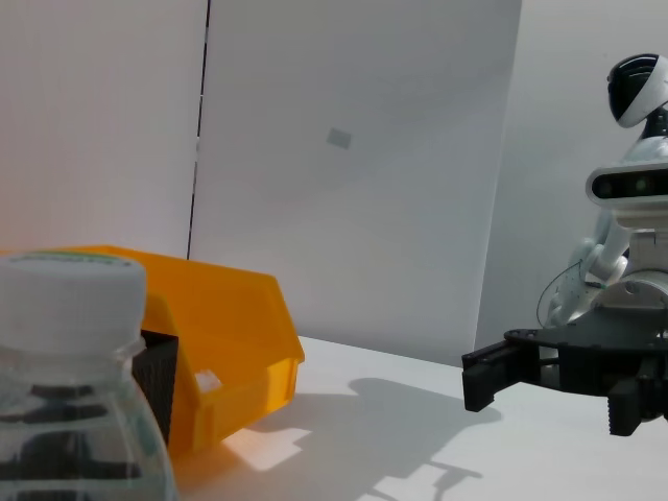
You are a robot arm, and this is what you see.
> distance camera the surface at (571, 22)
roughly 2533 millimeters
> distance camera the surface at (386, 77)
roughly 799 millimeters
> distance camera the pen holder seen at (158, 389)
roughly 334 millimeters
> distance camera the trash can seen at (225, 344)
roughly 528 millimeters
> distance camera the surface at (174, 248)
roughly 857 millimeters
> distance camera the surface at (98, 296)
roughly 132 millimeters
